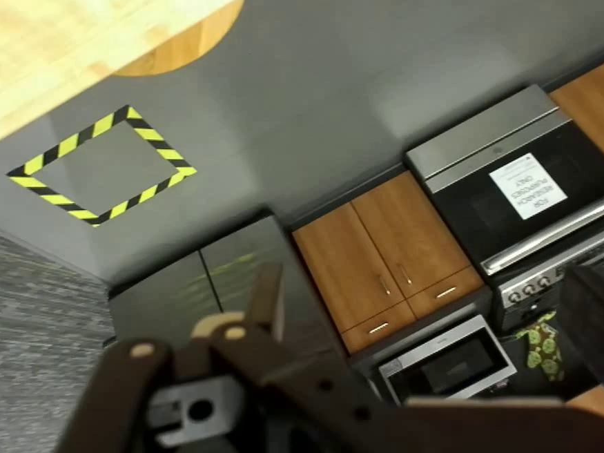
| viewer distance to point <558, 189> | 7.4 feet |
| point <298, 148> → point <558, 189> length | 4.0 feet |
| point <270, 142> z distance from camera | 6.9 feet |
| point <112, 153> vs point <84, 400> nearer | point <84, 400> |
